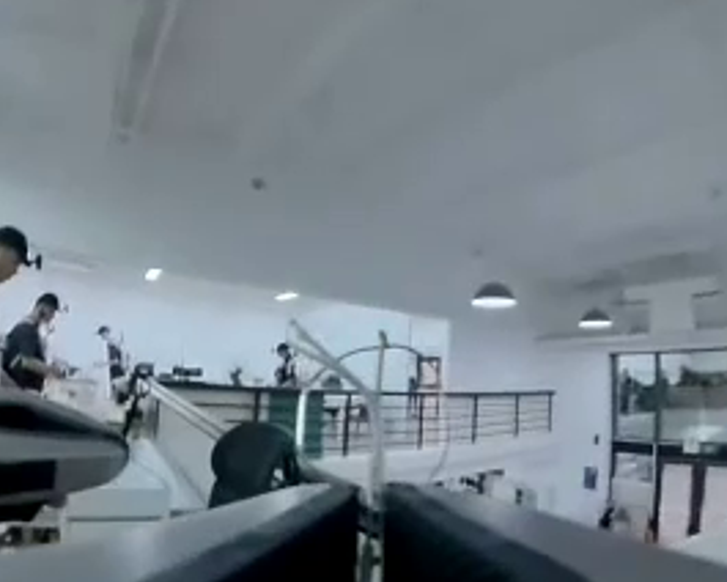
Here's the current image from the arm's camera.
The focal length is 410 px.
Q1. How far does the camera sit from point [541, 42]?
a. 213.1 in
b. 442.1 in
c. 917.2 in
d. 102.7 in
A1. d.

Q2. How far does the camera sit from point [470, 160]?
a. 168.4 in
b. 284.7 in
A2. a.

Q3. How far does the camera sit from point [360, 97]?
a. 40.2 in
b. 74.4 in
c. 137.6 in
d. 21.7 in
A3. c.

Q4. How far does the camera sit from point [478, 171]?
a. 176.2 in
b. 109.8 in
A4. a.

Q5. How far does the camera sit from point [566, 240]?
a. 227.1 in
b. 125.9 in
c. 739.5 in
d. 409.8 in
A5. a.

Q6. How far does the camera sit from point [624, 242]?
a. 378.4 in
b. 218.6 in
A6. b.

